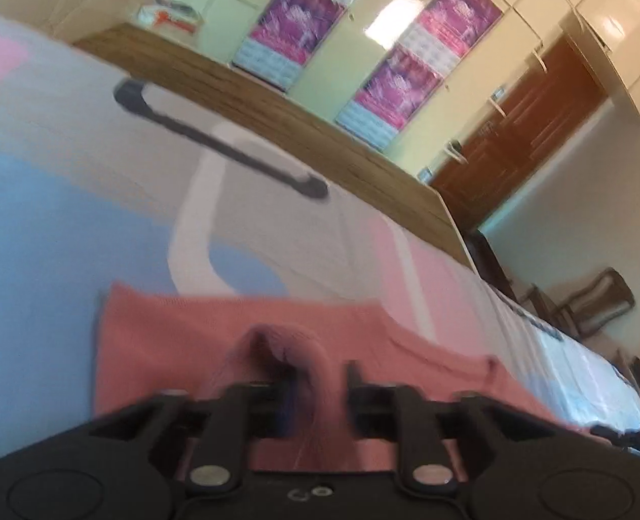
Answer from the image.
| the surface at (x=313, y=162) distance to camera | 1.43m |
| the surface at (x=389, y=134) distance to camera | 2.43m |
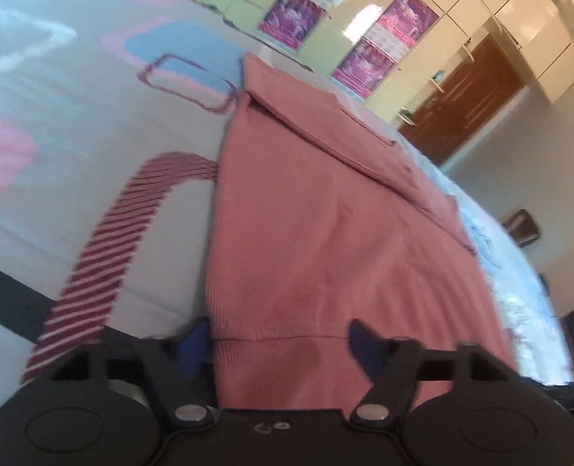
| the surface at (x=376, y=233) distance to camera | 0.32m |
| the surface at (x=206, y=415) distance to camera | 0.06m |
